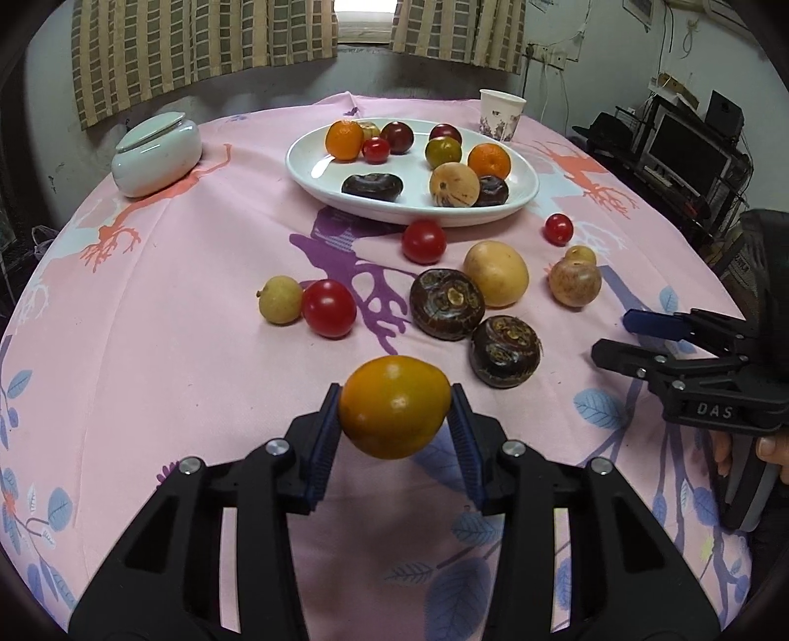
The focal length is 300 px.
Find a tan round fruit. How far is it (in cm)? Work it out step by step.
Location: (494, 266)
Endpoints: (478, 242), (517, 301)
Size in the image = √((517 - 478)² + (301 - 242)²) = 71 px
Actual size ≈ 4.4 cm
Distance = focal length · actual size / size in the image = 300 · 4.4 / 71 = 18.6 cm
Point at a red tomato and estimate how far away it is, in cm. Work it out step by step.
Location: (327, 301)
Endpoints: (329, 279), (329, 338)
Size in the image = 338 - 279 = 59 px
Actual size ≈ 3.1 cm
Distance = focal length · actual size / size in the image = 300 · 3.1 / 59 = 15.8 cm
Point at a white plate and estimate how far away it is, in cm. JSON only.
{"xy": [308, 161], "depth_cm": 27.8}
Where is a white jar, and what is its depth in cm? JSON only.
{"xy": [162, 148], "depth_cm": 24.4}
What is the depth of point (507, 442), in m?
0.080
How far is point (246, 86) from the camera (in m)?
0.679
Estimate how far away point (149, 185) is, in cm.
25.9
